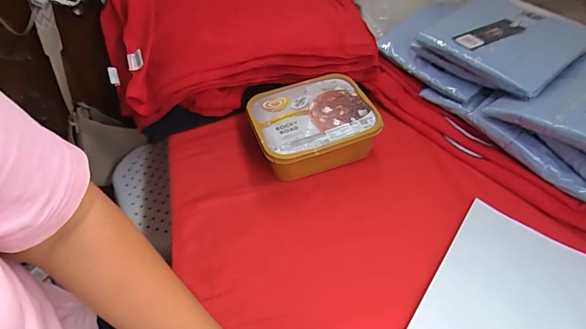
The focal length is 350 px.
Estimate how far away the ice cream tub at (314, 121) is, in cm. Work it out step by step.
Edge pixels: (258, 144), (376, 108)
Actual size ~ 21.6 cm
Apparent size = sqrt((376 - 258)**2 + (144 - 108)**2) = 123 px
Depth = focal length * actual size / apparent size = 350 * 21.6 / 123 = 61.5 cm
